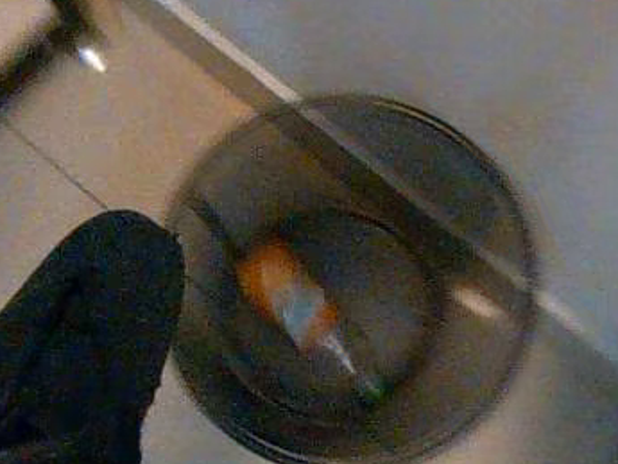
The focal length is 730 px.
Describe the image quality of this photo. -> Dim, grainy and blurry
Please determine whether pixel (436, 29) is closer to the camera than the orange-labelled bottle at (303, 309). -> yes
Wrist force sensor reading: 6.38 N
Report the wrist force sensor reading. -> 6.38 N
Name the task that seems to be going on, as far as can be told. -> Possibly placing an item in, or picking it from, a round container
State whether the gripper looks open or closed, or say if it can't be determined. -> It can't be determined, as only one dark finger is clearly in view.
